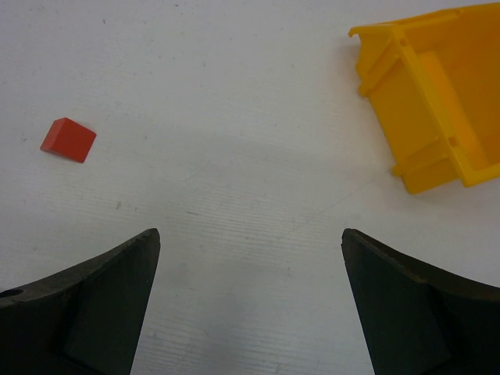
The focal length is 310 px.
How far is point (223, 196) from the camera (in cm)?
26.7
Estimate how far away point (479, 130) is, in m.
0.31
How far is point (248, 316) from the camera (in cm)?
24.7
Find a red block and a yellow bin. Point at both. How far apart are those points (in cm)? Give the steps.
Red block: pixel (69, 140), depth ≈ 24.9 cm
Yellow bin: pixel (437, 101), depth ≈ 22.5 cm
Difference in the image plane ≈ 28.9 cm
Depth difference = 24.9 − 22.5 = 2.4 cm
Total distance = √(difference in the image plane² + depth difference²) = √(28.9² + 2.4²) = 29.0 cm
